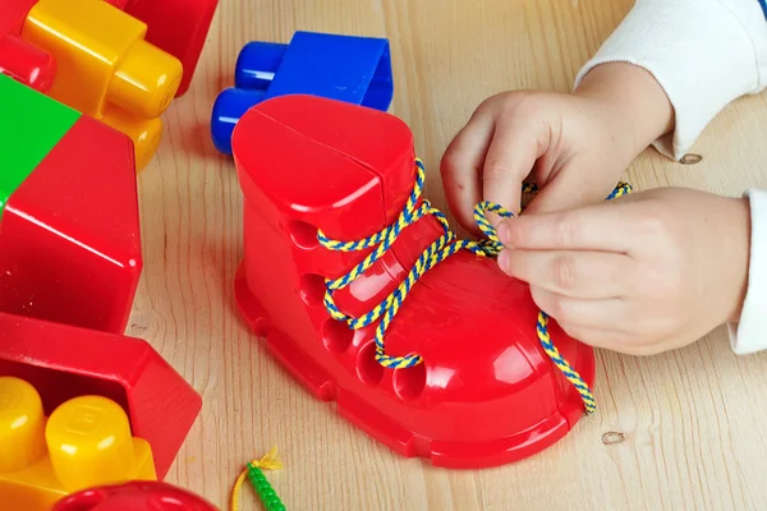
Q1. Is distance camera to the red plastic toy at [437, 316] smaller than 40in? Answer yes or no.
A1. yes

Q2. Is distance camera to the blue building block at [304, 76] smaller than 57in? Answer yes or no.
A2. yes

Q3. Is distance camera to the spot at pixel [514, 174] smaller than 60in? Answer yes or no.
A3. yes

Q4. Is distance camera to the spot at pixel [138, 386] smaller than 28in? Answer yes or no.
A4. yes

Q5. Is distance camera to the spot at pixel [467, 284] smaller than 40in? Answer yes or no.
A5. yes

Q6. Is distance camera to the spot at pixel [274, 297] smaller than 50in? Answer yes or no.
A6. yes

